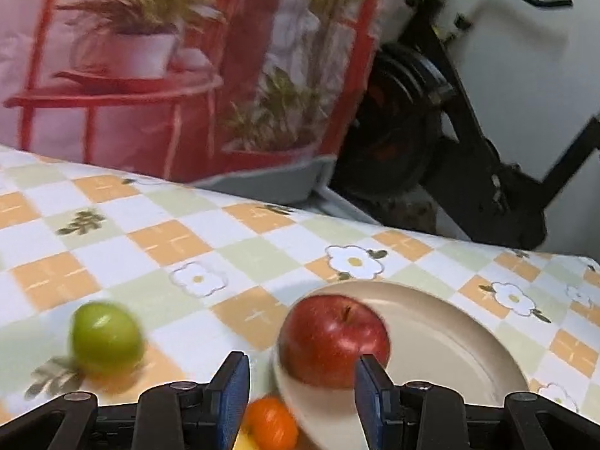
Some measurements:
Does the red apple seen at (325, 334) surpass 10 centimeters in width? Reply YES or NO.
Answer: NO
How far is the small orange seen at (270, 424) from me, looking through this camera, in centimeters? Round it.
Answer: about 25 centimeters
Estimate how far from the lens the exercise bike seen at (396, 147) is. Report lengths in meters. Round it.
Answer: about 1.41 meters
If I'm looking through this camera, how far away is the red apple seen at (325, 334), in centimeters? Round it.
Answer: about 28 centimeters
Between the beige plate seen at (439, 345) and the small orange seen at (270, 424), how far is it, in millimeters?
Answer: about 183 millimeters
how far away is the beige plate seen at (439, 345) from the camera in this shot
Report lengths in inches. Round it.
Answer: about 15 inches
